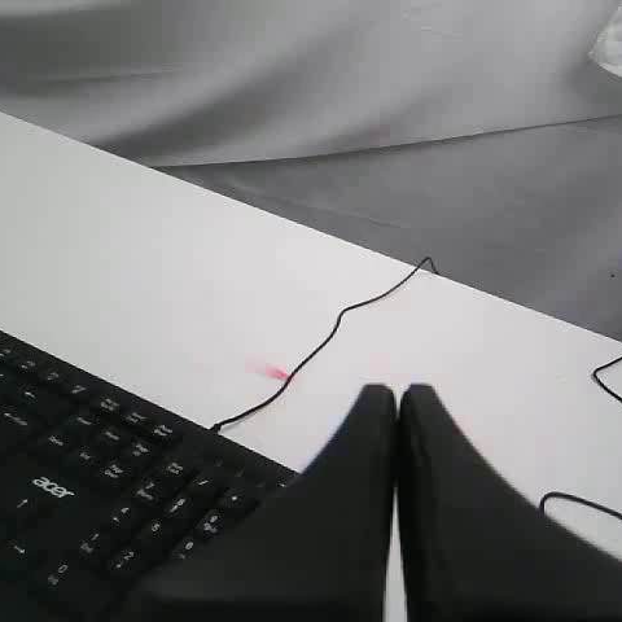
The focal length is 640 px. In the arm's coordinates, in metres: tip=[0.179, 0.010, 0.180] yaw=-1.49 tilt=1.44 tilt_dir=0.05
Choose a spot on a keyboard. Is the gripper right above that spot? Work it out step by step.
Keyboard: at (103, 486)
Going straight down, the gripper lands: below the picture
Gap right in the picture ≈ -0.104 m
Gap up in the picture ≈ 0.150 m
Picture right, in the arm's axes = (cos(yaw), sin(yaw)) = (cos(-1.49), sin(-1.49)) = (0.081, -0.997)
Picture up, in the arm's axes = (-sin(yaw), cos(yaw)) = (0.997, 0.081)
Move = gap right * picture right + gap up * picture up = -0.104 * (0.081, -0.997) + 0.150 * (0.997, 0.081) = (0.141, 0.116) m
Target = tip + move = (0.179, 0.010) + (0.141, 0.116) = (0.320, 0.126) m
Length of the move = sqrt(0.141^2 + 0.116^2) = 0.183 m
Lined up (within 0.02 m)? 0.183 >= 0.02, so no
